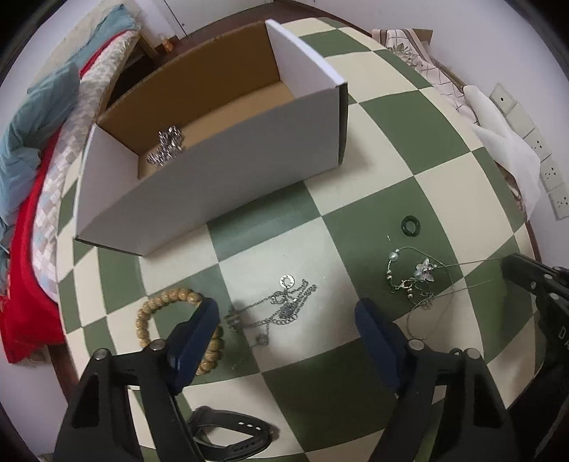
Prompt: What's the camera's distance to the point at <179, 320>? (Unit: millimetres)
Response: Around 144 mm.

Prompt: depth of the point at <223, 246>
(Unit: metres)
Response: Around 0.149 m.

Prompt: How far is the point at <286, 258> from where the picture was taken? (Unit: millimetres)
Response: Around 139 mm.

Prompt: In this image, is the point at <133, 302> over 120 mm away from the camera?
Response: Yes.

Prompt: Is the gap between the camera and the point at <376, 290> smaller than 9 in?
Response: Yes.

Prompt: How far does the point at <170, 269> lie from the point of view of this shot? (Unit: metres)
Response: Around 0.153 m.

